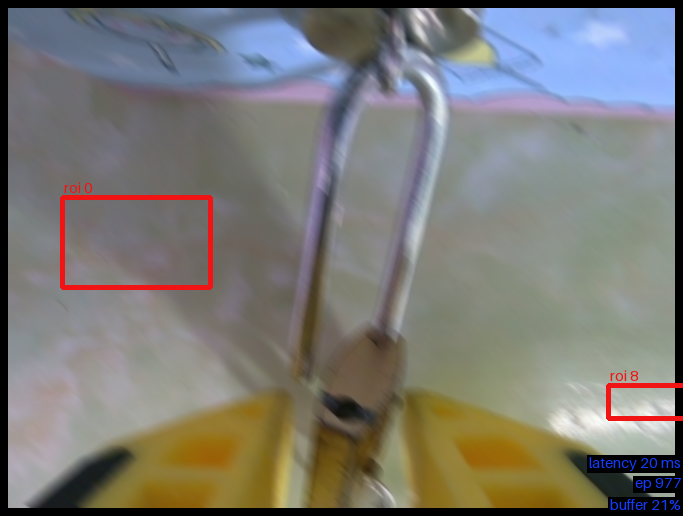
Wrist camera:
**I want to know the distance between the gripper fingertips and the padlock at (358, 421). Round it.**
The gap is 3 centimeters.

